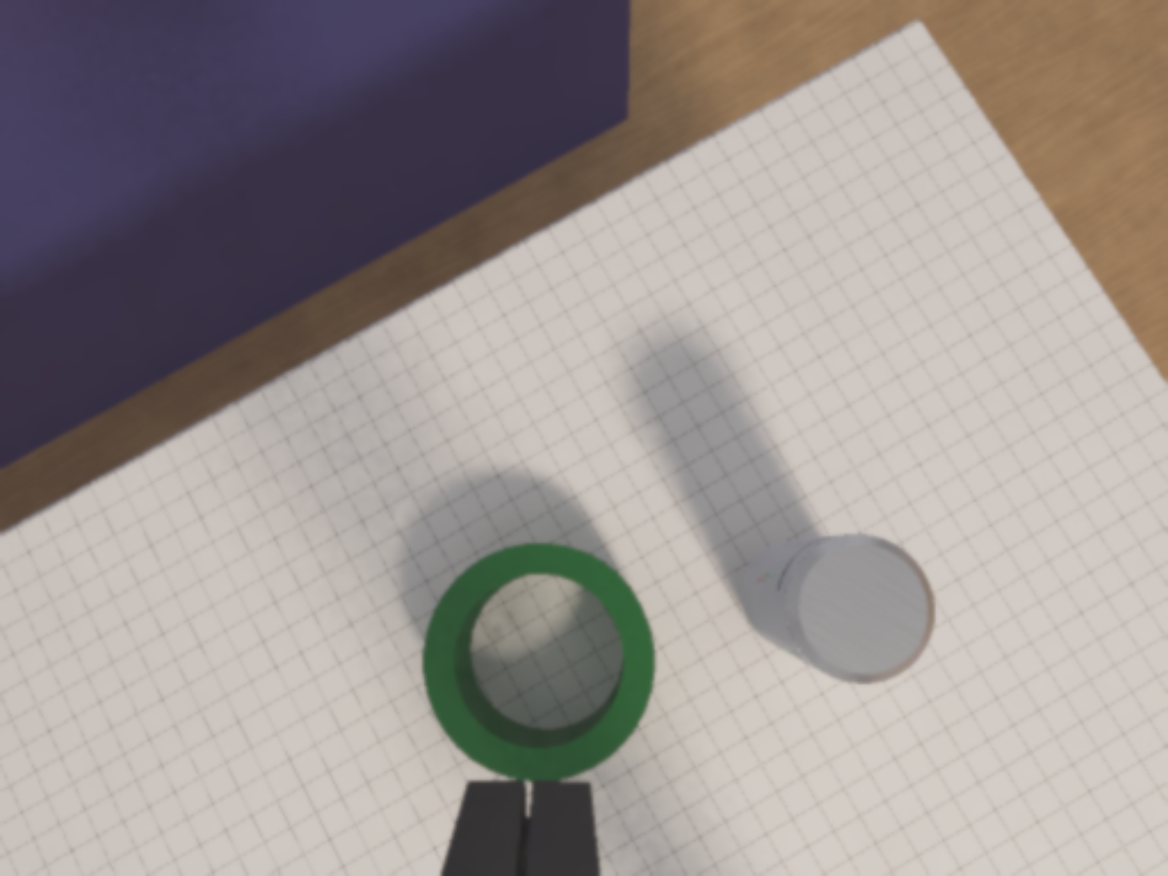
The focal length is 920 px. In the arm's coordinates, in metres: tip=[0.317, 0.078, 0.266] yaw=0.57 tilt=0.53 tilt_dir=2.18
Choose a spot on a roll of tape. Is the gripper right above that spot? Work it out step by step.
Roll of tape: at (500, 731)
Going straight down, the gripper lands at: (593, 632)
Offset right in the picture ≈ -0.042 m
Offset up in the picture ≈ -0.041 m
Picture right, in the arm's axes = (cos(yaw), sin(yaw)) = (cos(0.57), sin(0.57)) = (0.842, 0.540)
Picture up, in the arm's axes = (-sin(yaw), cos(yaw)) = (-0.540, 0.842)
Move = offset right × picture right + offset up × picture up = -0.042 × (0.842, 0.540) + (-0.041) × (-0.540, 0.842) = (-0.013, -0.057) m
New position = tip + move = (0.317, 0.078) + (-0.013, -0.057) = (0.304, 0.021) m
Length of the move = √((-0.013)² + (-0.057)²) = 0.058 m
Lined up (within 0.02 m)? 0.058 ≥ 0.02, so no
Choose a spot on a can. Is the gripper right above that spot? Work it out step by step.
Can: at (842, 605)
Going straight down, the gripper lands at: (593, 632)
Offset right in the picture ≈ 0.092 m
Offset up in the picture ≈ 0.021 m
Picture right, in the arm's axes = (cos(yaw), sin(yaw)) = (cos(0.57), sin(0.57)) = (0.842, 0.540)
Picture up, in the arm's axes = (-sin(yaw), cos(yaw)) = (-0.540, 0.842)
Move = offset right × picture right + offset up × picture up = 0.092 × (0.842, 0.540) + 0.021 × (-0.540, 0.842) = (0.066, 0.067) m
New position = tip + move = (0.317, 0.078) + (0.066, 0.067) = (0.383, 0.145) m
Length of the move = √(0.066² + 0.067²) = 0.094 m
Lined up (within 0.02 m)? 0.094 ≥ 0.02, so no
